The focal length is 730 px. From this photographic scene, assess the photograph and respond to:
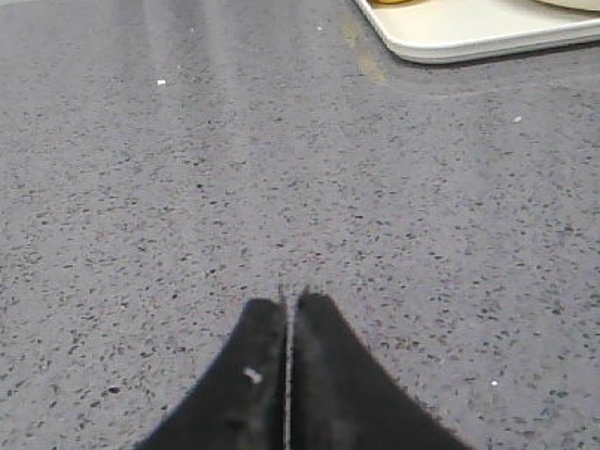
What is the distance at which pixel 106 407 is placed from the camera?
0.209 m

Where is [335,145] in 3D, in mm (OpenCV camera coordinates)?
(17, -37, 336)

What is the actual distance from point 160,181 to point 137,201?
1.8cm

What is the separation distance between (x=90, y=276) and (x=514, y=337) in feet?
0.485

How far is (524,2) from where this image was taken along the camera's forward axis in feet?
1.588

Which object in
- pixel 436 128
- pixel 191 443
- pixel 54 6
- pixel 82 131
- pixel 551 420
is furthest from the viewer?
pixel 54 6

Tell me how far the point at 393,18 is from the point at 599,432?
0.353 metres

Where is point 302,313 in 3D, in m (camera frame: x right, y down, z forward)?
(0.000, 0.013, 0.113)

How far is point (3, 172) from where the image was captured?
0.355 meters

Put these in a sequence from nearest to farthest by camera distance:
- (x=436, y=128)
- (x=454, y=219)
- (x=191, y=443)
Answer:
(x=191, y=443) → (x=454, y=219) → (x=436, y=128)

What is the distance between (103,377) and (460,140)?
185 millimetres

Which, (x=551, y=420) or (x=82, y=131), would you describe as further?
(x=82, y=131)

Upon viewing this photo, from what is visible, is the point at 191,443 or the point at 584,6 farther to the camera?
the point at 584,6

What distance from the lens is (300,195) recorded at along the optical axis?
29.9 centimetres

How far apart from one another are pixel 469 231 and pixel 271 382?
0.588ft

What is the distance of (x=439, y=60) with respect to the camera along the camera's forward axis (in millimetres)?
398

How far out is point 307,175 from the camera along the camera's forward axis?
313 millimetres

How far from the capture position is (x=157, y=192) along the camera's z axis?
0.315m

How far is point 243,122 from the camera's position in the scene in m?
0.371

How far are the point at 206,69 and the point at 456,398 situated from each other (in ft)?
1.010

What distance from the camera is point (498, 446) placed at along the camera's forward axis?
184 millimetres

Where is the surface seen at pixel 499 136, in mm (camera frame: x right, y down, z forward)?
(88, -39, 324)

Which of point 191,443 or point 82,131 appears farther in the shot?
point 82,131
